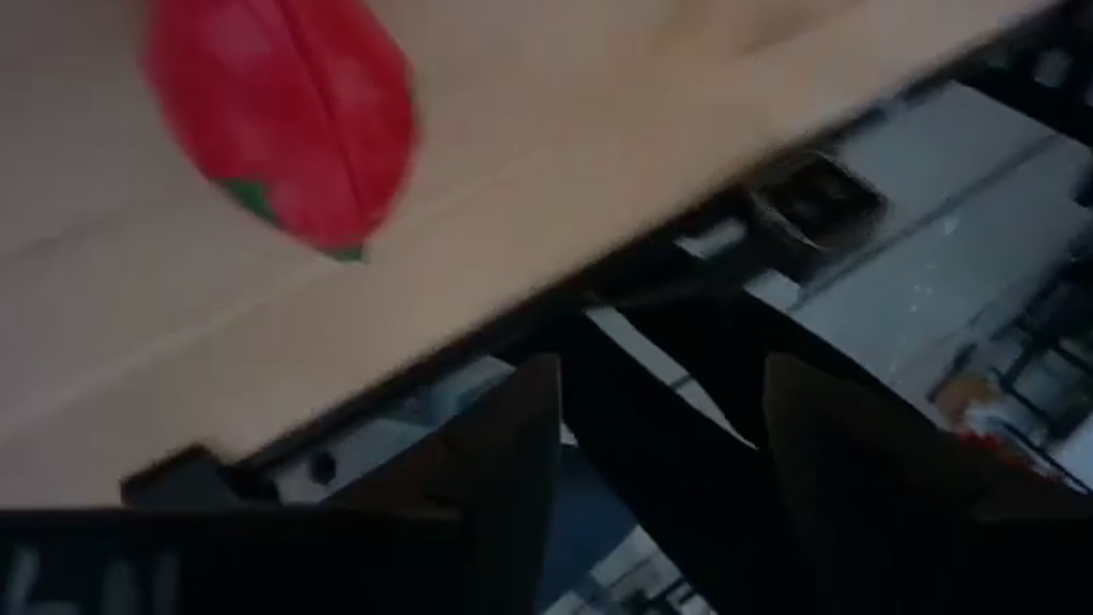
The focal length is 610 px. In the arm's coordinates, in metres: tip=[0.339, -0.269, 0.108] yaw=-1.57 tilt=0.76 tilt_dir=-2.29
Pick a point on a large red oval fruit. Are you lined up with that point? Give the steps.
Large red oval fruit: pixel (284, 89)
Where the gripper would land if lowered vertically: (414, 114)
Offset right in the image ≈ -0.033 m
Offset up in the image ≈ 0.037 m
Image right, in the arm's axes = (cos(yaw), sin(yaw)) = (cos(-1.57), sin(-1.57)) = (0.001, -1.000)
Image up, in the arm's axes = (-sin(yaw), cos(yaw)) = (1.000, 0.001)
Move = offset right × image right + offset up × image up = -0.033 × (0.001, -1.000) + 0.037 × (1.000, 0.001) = (0.037, 0.033) m
New position = tip + move = (0.339, -0.269) + (0.037, 0.033) = (0.376, -0.236) m
Length of the move = √(0.037² + 0.033²) = 0.050 m
Lined up (within 0.02 m)? 0.050 ≥ 0.02, so no
